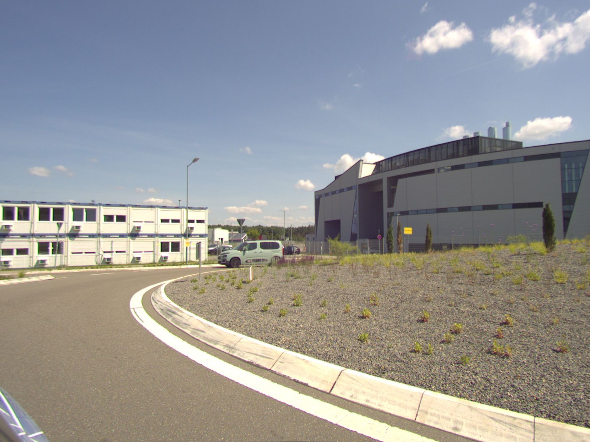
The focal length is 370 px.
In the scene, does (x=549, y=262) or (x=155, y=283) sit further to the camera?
(x=155, y=283)

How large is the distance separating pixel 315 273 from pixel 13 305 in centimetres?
691

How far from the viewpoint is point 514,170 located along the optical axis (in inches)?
1936

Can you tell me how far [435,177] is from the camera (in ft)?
186

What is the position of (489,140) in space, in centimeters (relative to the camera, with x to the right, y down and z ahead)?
(3068, -1236, 5767)

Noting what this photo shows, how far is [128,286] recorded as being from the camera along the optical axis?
1245cm

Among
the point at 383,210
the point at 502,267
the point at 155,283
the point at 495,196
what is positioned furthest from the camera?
the point at 383,210

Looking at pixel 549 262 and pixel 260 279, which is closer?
pixel 549 262

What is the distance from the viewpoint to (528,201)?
158ft

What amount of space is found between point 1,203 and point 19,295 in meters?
26.0

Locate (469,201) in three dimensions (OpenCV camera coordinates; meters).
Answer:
(25.16, -2.73, 52.77)

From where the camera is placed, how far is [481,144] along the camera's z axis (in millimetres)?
56809

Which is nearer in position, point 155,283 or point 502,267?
point 502,267

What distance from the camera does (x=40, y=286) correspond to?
530 inches

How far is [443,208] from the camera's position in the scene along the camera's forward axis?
2188 inches

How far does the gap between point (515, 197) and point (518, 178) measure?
8.15 feet

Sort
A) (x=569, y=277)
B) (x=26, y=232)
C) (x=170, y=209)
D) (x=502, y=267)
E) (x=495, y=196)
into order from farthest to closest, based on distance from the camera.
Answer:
(x=495, y=196) → (x=170, y=209) → (x=26, y=232) → (x=502, y=267) → (x=569, y=277)

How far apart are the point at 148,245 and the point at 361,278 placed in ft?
103

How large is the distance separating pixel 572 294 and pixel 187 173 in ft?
95.6

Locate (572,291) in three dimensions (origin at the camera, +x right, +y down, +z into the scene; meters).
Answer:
(4.25, 1.06, 5.60)

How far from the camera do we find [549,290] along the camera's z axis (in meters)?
5.66

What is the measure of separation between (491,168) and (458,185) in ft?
15.9

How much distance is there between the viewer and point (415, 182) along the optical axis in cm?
5942
